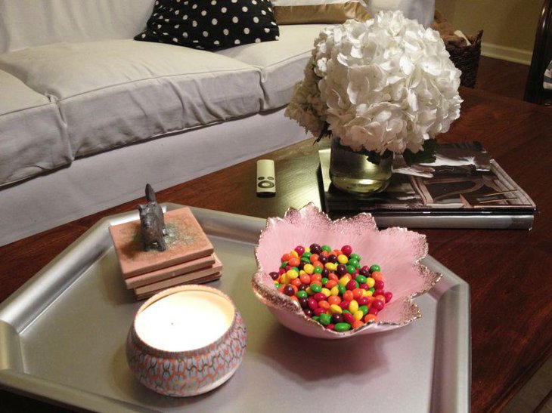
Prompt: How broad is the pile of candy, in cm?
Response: Around 12.5 cm, I'd say.

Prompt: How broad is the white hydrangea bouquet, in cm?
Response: Around 20.7 cm, I'd say.

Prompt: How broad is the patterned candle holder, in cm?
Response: Around 10.9 cm, I'd say.

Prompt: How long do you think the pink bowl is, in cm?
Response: About 22.1 cm.

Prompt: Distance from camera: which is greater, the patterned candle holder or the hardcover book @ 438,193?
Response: Looks like the hardcover book.

